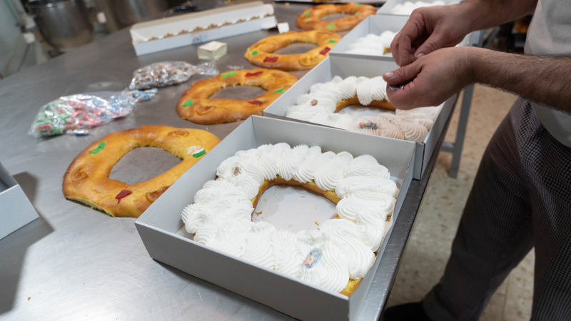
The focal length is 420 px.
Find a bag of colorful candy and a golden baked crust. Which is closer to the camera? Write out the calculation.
Bag of colorful candy: at (85, 111), depth: about 80.1 cm
Golden baked crust: at (118, 145), depth: about 70.4 cm
Compare the depths: 70.4 < 80.1
Answer: golden baked crust
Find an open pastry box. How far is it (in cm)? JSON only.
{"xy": [357, 112], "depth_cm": 77.7}
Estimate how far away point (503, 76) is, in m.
0.45
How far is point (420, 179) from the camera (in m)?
0.58
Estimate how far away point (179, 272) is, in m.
0.49
